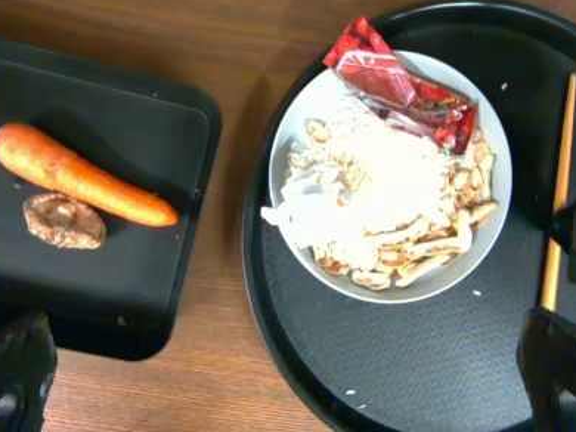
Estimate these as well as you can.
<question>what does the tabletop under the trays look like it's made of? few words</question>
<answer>Brown wood or wood-look laminate</answer>
<question>Is the plate at (x=282, y=150) on the gripper's line, within 1 in? Return a boolean.</question>
<answer>False</answer>
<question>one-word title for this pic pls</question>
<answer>Ingredients</answer>
<question>Forward gap along the tool axis between gripper tips and the plate at (x=282, y=150)?</question>
<answer>Looks like 9.9 in.</answer>
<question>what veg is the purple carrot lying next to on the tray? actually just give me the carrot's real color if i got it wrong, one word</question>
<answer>Orange</answer>
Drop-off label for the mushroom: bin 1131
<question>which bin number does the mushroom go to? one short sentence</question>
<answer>The mushroom goes to bin 1131.</answer>
